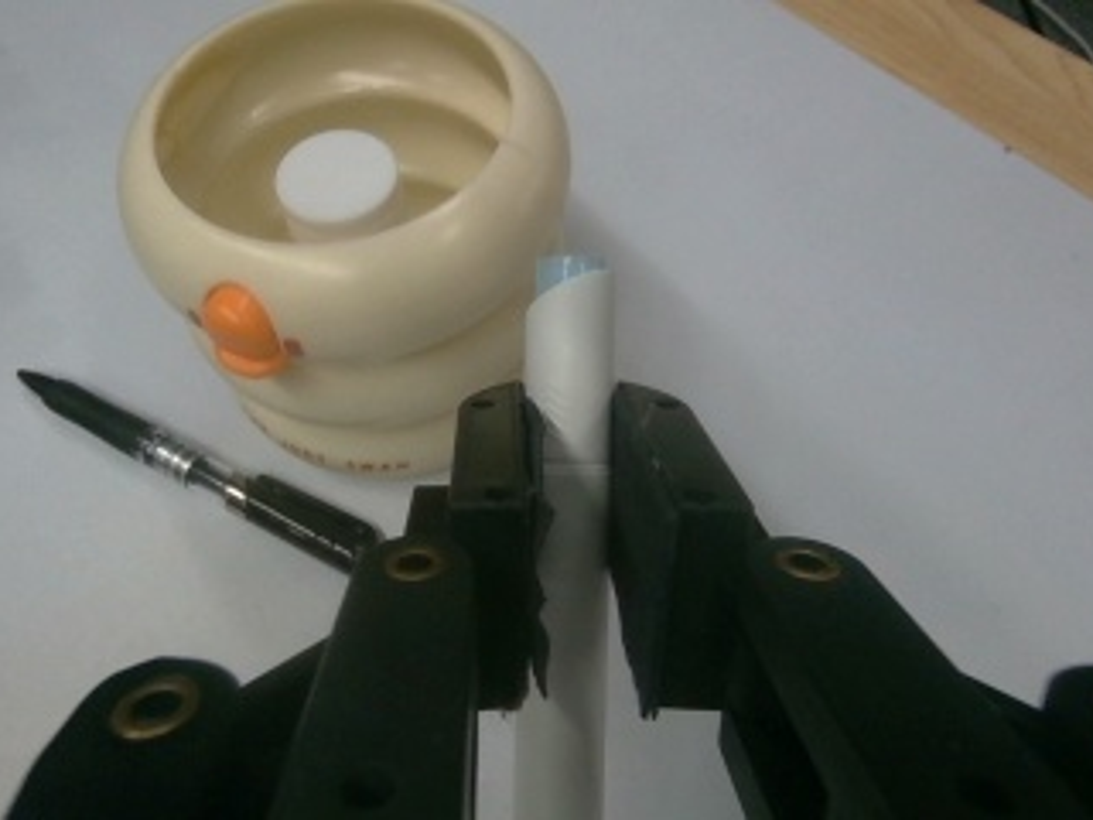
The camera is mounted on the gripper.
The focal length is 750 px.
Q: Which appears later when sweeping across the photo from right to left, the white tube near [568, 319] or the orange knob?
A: the orange knob
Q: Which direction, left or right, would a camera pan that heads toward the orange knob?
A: left
